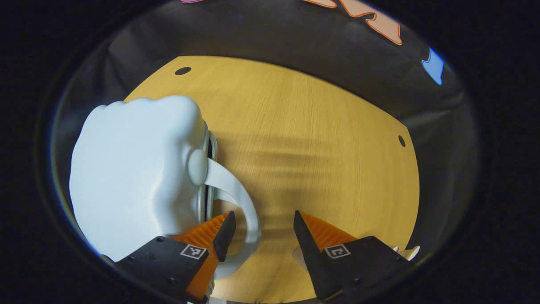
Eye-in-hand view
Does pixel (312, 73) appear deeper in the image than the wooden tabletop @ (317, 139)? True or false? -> True
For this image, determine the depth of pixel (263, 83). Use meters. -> Roughly 0.352 m
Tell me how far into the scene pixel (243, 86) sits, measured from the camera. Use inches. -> Roughly 13.2 in
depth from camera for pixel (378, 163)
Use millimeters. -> Roughly 333 mm
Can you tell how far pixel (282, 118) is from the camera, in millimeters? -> Roughly 314 mm
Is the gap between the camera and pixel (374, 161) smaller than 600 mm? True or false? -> True
